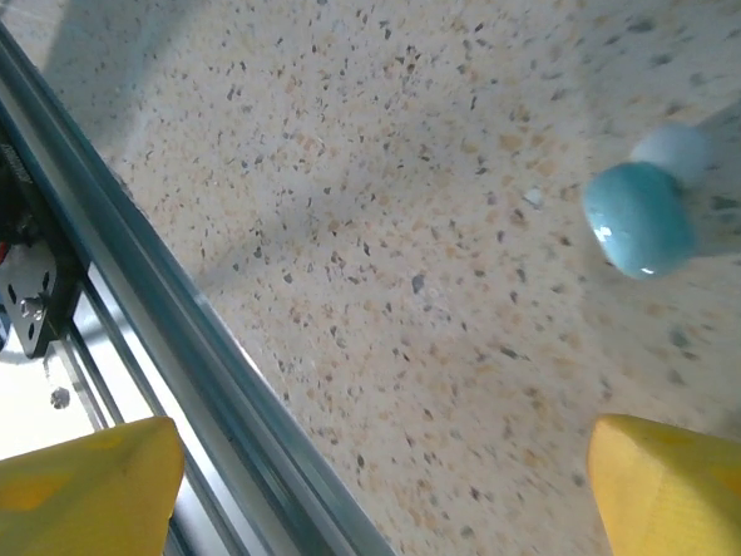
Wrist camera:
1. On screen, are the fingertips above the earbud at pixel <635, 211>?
no
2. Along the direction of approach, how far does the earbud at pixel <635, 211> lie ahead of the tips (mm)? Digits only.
11
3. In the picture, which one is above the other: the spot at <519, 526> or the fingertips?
the fingertips
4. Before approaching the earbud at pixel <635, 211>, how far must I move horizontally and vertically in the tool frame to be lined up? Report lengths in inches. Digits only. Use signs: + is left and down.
-1.7, -1.7
